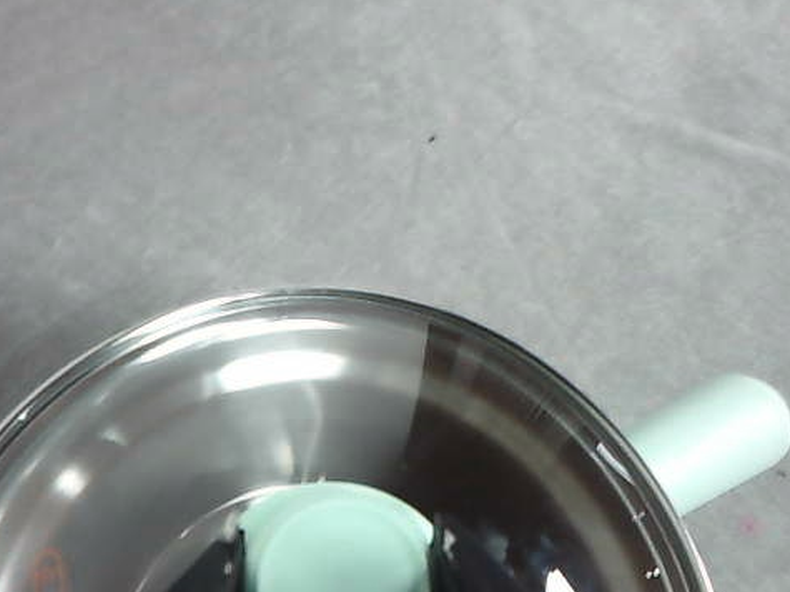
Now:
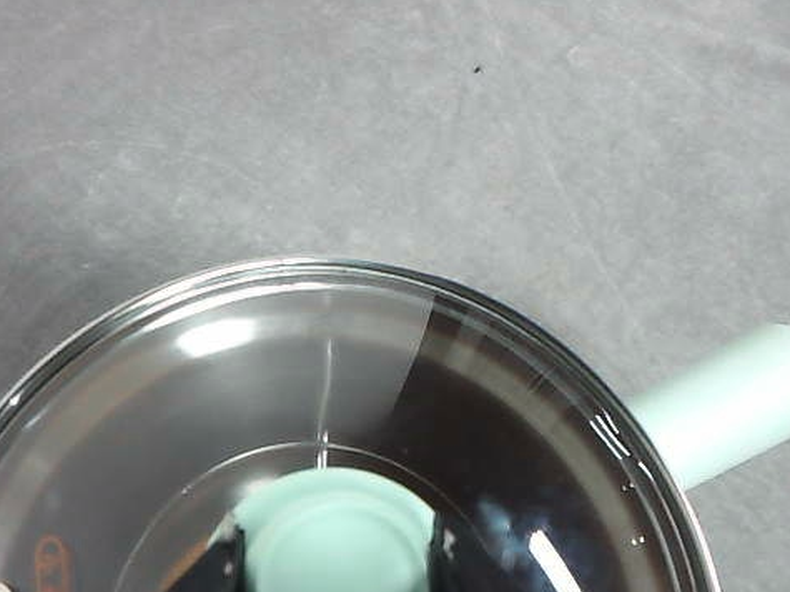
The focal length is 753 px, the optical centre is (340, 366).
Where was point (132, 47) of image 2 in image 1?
[99, 104]
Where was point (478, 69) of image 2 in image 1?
[432, 138]
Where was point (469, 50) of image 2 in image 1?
[424, 121]
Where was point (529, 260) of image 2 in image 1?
[487, 316]
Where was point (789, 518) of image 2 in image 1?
[733, 560]
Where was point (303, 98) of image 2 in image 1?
[269, 159]
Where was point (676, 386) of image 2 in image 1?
[647, 433]
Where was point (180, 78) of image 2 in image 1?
[148, 136]
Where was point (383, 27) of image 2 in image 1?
[343, 96]
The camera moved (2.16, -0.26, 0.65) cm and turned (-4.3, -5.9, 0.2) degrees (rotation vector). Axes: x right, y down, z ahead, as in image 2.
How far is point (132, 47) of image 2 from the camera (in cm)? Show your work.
Match in image 1: (99, 104)
Lens distortion: small
With the camera's turn undone = (99, 104) rotated by (4.3, 5.9, -0.2) degrees = (175, 48)
Shift in x = 175 - 132 = 43 px
Pixels from centre = 175 - 340 = -165 px
Depth = (focal length · move right - pixels from centre · move ahead) / shift = (753 · 2.16 - (-165) · 0.65) / 43 = (1626.48 - (-107.25)) / 43 = 1733.73 / 43 = 40.3 cm
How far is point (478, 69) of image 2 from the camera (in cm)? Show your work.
Match in image 1: (432, 138)
Lens distortion: small
With the camera's turn undone = (432, 138) rotated by (4.3, 5.9, -0.2) degrees = (515, 69)
Shift in x = 515 - 478 = 37 px
Pixels from centre = 515 - 340 = 175 px
Depth = (focal length · move right - pixels from centre · move ahead) / shift = (753 · 2.16 - 175 · 0.65) / 37 = (1626.48 - 113.75) / 37 = 1512.73 / 37 = 40.9 cm
